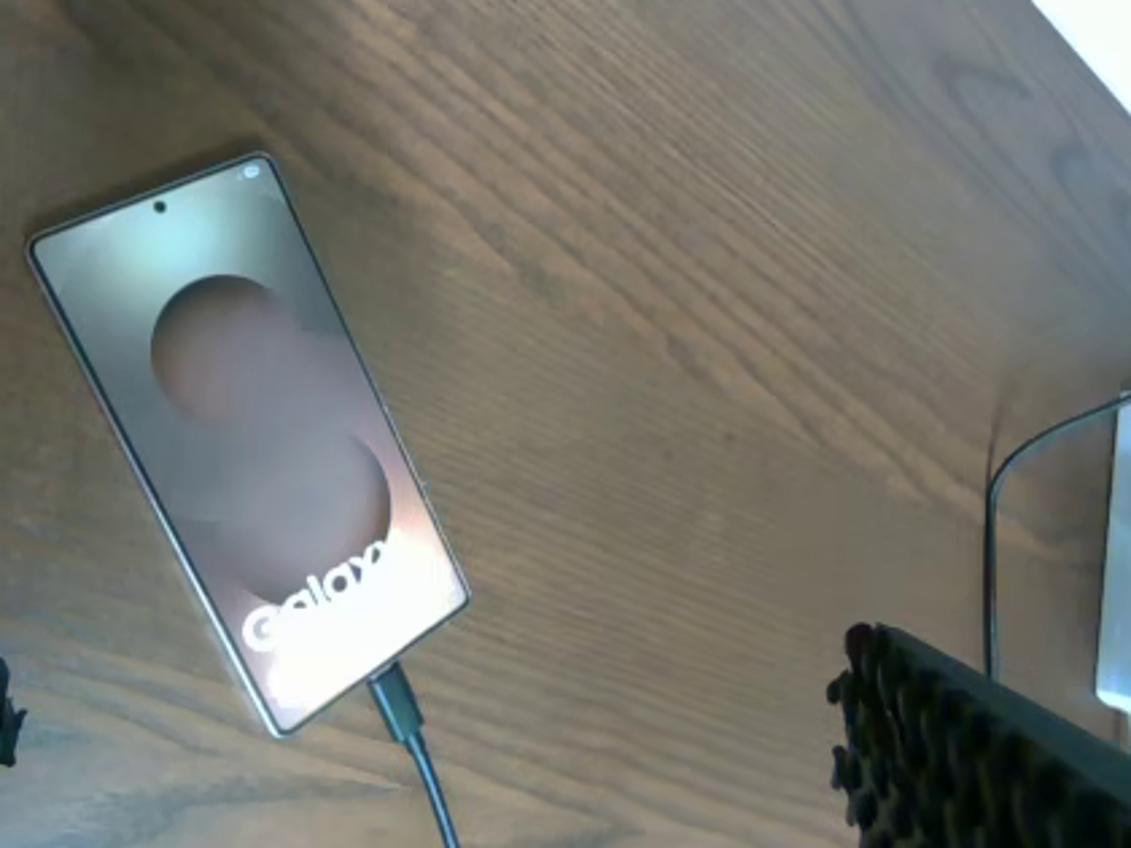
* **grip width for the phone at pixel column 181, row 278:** 8 cm.
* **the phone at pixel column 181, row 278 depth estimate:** 25 cm.
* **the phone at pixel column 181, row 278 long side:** 16 cm.
